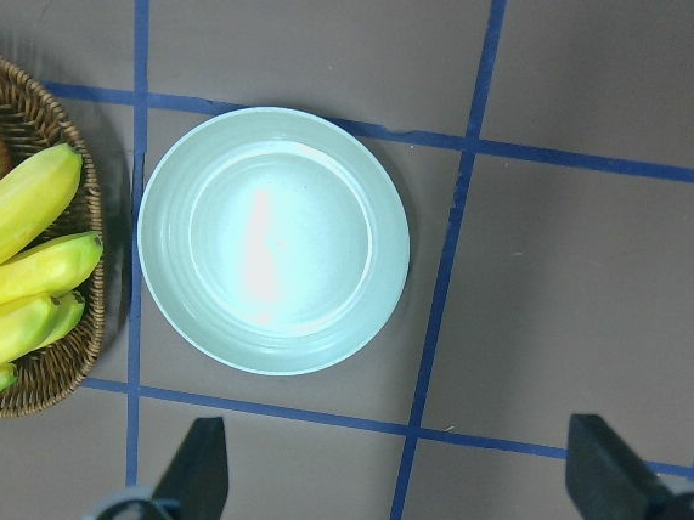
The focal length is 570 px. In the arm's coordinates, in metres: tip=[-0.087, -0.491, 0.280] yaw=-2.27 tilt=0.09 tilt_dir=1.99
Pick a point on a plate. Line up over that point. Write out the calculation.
Plate: pixel (274, 242)
Going straight down, the gripper lands at: (391, 241)
Gap right in the picture ≈ -0.088 m
Gap up in the picture ≈ -0.002 m
Picture right, in the arm's axes = (cos(yaw), sin(yaw)) = (cos(-2.27), sin(-2.27)) = (-0.644, -0.765)
Picture up, in the arm's axes = (-sin(yaw), cos(yaw)) = (0.765, -0.644)
Move = gap right × picture right + gap up × picture up = -0.088 × (-0.644, -0.765) + (-0.002) × (0.765, -0.644) = (0.055, 0.069) m
Goal = tip + move = (-0.087, -0.491) + (0.055, 0.069) = (-0.032, -0.422) m
Length of the move = √(0.055² + 0.069²) = 0.088 m
Already lined up (within 0.02 m)? 0.088 ≥ 0.02, so no
